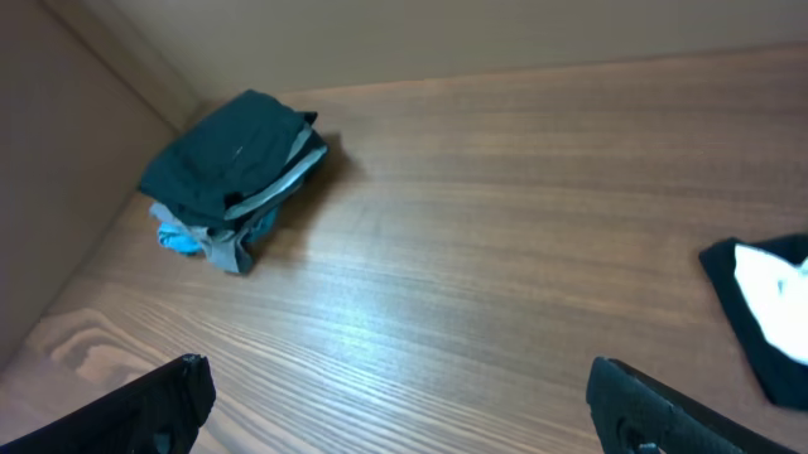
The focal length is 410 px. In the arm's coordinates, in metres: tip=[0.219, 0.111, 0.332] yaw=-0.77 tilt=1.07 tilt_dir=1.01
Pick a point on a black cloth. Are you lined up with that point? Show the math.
Black cloth: at (780, 373)
Spot straight below the gripper: below the picture
Offset right in the picture ≈ 0.201 m
Offset up in the picture ≈ 0.066 m
Picture right, in the arm's axes = (cos(yaw), sin(yaw)) = (cos(-0.77), sin(-0.77)) = (0.718, -0.696)
Picture up, in the arm's axes = (-sin(yaw), cos(yaw)) = (0.696, 0.718)
Move = offset right × picture right + offset up × picture up = 0.201 × (0.718, -0.696) + 0.066 × (0.696, 0.718) = (0.190, -0.093) m
Target = tip + move = (0.219, 0.111) + (0.190, -0.093) = (0.409, 0.018) m
Distance to move = √(0.190² + (-0.093)²) = 0.212 m
Lined up (within 0.02 m)? 0.212 ≥ 0.02, so no
